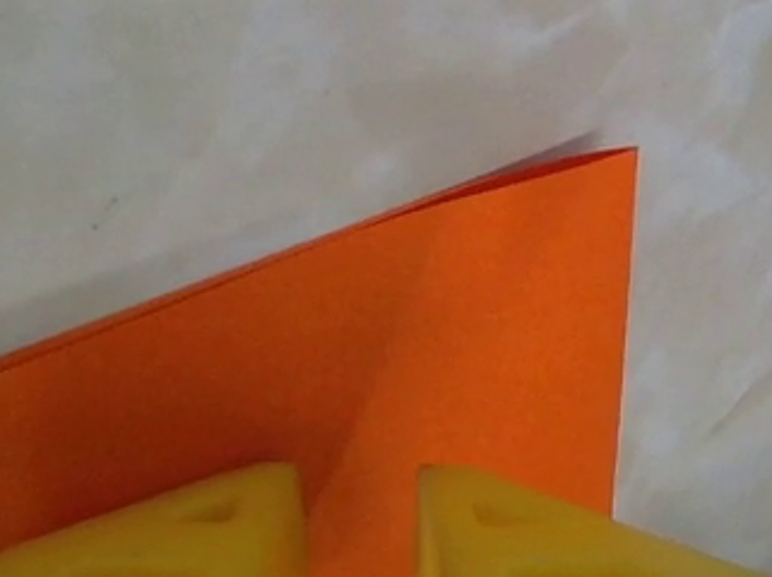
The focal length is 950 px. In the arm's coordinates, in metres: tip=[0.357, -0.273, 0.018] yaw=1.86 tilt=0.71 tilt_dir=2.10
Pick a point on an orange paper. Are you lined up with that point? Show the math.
Orange paper: pixel (448, 330)
Where the gripper would land, going straight down: (336, 496)
Gap right in the picture ≈ 0.015 m
Gap up in the picture ≈ 0.014 m
Picture right, in the arm's axes = (cos(yaw), sin(yaw)) = (cos(1.86), sin(1.86)) = (-0.285, 0.958)
Picture up, in the arm's axes = (-sin(yaw), cos(yaw)) = (-0.958, -0.285)
Move = gap right × picture right + gap up × picture up = 0.015 × (-0.285, 0.958) + 0.014 × (-0.958, -0.285) = (-0.018, 0.010) m
New position = tip + move = (0.357, -0.273) + (-0.018, 0.010) = (0.339, -0.263) m
Length of the move = √((-0.018)² + 0.010²) = 0.021 m
Lined up (within 0.02 m)? 0.021 ≥ 0.02, so no
